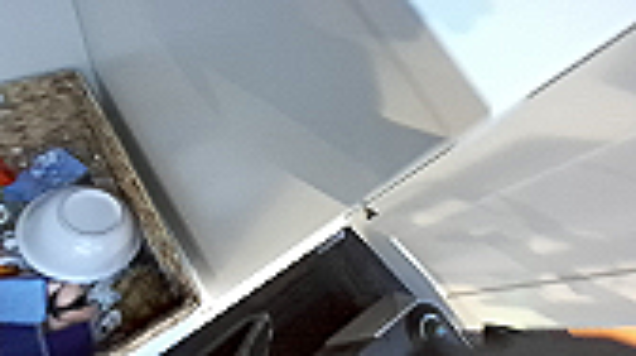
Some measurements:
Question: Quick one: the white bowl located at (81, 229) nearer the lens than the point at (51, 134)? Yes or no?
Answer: yes

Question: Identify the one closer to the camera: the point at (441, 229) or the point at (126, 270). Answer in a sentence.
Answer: Between the point at (441, 229) and the point at (126, 270), the one that comes first in depth is the point at (126, 270).

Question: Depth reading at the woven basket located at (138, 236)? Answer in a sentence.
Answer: From the lens, the woven basket located at (138, 236) is about 63.1 centimetres away.

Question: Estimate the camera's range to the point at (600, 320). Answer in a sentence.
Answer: The depth of the point at (600, 320) is 57.0 centimetres.

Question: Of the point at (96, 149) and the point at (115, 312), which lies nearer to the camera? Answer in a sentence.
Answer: Looking at the point at (96, 149) and the point at (115, 312), what sits nearer the lens is the point at (115, 312).

